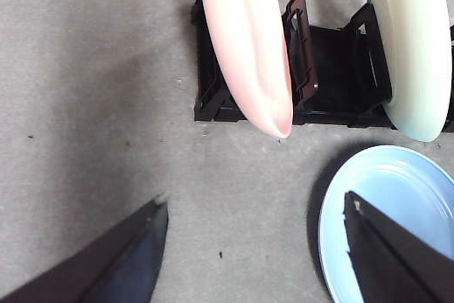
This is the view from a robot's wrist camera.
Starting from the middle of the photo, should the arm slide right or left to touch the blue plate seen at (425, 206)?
right
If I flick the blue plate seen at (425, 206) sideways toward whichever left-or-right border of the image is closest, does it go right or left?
right
